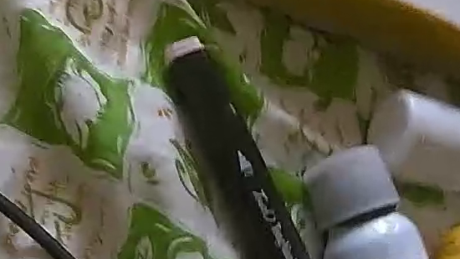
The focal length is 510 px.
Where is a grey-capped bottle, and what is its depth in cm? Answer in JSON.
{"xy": [368, 223], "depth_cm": 15.6}
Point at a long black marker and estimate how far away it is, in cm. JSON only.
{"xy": [255, 223], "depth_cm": 15.4}
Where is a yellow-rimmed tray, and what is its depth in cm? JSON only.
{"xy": [429, 21], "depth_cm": 18.2}
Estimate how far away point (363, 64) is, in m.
0.209
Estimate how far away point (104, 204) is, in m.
0.140
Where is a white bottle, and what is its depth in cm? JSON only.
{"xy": [443, 134], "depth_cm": 17.6}
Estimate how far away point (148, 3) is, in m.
0.176
